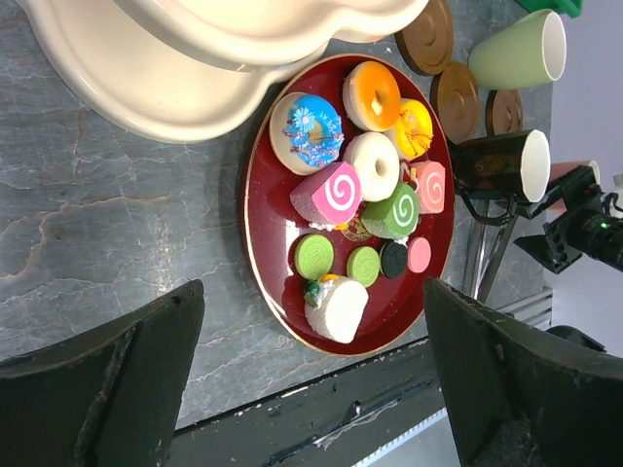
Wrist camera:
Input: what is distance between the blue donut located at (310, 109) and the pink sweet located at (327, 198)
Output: It's about 7.6 cm.
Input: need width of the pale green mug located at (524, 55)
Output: 8.0 cm, roughly.
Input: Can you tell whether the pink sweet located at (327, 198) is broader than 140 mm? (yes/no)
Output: no
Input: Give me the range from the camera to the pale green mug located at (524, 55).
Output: Approximately 47.1 cm.
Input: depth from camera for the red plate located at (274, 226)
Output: It's roughly 34.0 cm from the lens.
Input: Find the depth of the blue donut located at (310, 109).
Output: It's roughly 31.4 cm from the lens.
